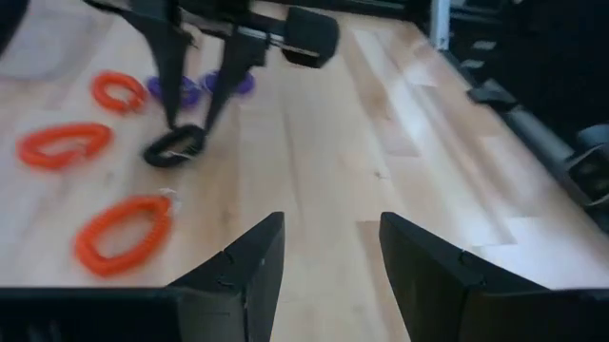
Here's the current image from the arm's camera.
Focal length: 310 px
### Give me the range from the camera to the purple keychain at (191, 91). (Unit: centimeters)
31.3 centimeters

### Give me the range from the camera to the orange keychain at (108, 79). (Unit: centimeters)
30.1 centimeters

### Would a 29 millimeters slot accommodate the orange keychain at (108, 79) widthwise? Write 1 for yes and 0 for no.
0

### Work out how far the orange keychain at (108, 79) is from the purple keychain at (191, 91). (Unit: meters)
0.079 meters

